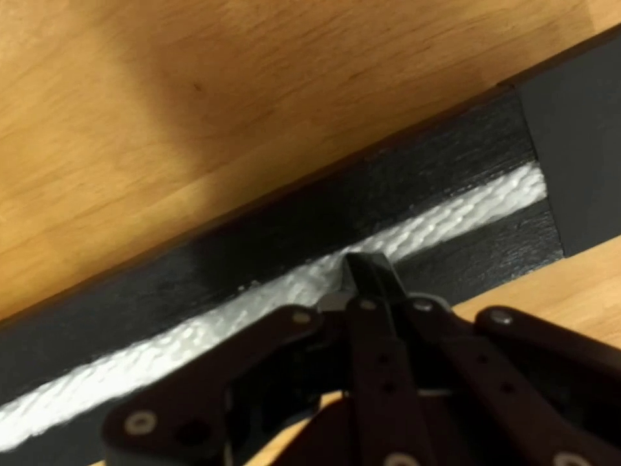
spatial distance the spot at x=244, y=54 to the long black bar @ x=281, y=240	82 mm
range to the flat black cover @ x=605, y=142	160 mm
the spot at x=27, y=421 distance to camera	173 mm
depth difference (the spot at x=560, y=291 farther than the spot at x=398, y=350)	143 mm
viewer distance to the long black bar @ x=281, y=240	161 mm
depth of the spot at x=381, y=203	160 mm
the spot at x=41, y=112 range from camera	190 mm
estimated depth of the spot at x=599, y=217	170 mm
